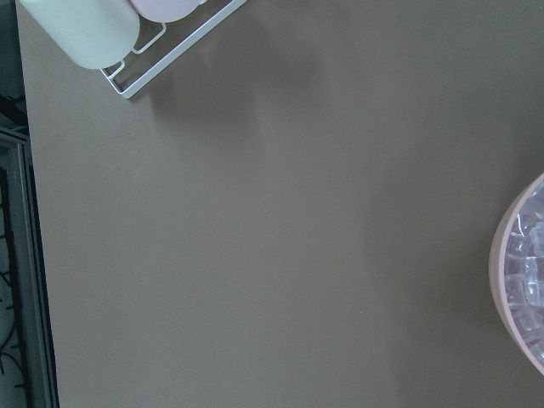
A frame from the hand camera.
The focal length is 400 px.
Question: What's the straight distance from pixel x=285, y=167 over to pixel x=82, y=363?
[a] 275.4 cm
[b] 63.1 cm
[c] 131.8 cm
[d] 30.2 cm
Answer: d

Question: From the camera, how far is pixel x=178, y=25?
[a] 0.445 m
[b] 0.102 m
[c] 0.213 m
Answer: a

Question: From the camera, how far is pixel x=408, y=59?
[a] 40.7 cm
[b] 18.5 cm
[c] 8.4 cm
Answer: a

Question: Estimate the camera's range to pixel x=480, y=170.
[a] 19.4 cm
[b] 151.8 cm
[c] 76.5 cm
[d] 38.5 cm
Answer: d

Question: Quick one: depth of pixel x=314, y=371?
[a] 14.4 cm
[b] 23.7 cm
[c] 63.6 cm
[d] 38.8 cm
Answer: d

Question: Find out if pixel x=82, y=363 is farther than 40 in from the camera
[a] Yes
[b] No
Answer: b

